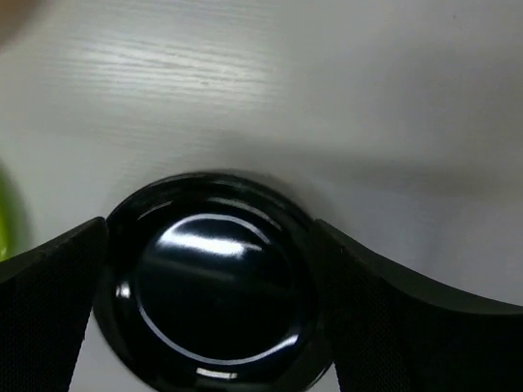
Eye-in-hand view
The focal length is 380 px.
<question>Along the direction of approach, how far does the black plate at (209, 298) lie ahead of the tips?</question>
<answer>0.3 inches</answer>
